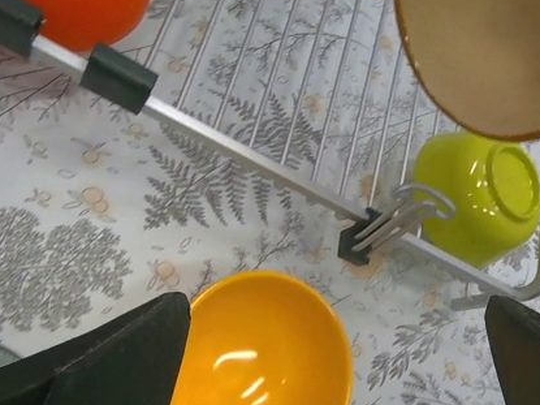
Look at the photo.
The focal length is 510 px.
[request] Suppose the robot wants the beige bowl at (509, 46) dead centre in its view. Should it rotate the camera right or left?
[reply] Right.
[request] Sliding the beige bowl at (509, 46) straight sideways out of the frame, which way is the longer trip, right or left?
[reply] Left.
